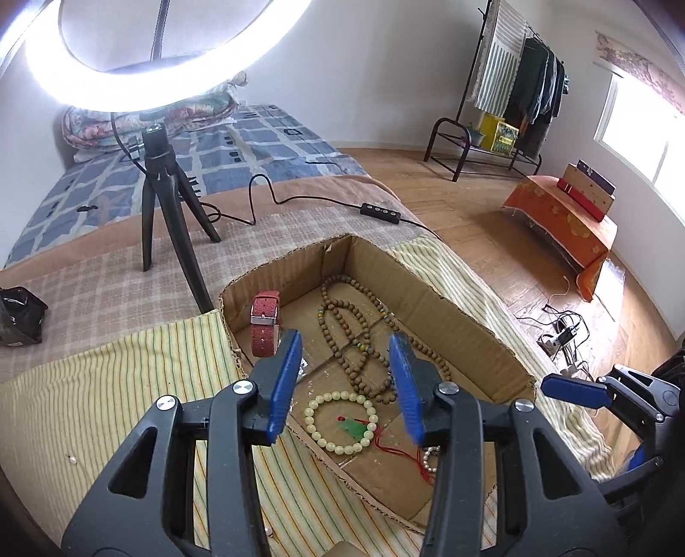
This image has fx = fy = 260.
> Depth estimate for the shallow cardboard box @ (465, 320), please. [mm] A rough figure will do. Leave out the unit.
231
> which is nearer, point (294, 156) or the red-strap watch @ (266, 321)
red-strap watch @ (266, 321)
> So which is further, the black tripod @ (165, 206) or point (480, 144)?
point (480, 144)
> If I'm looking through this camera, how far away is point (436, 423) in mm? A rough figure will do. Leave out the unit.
63
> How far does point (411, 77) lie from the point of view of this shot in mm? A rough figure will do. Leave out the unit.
1456
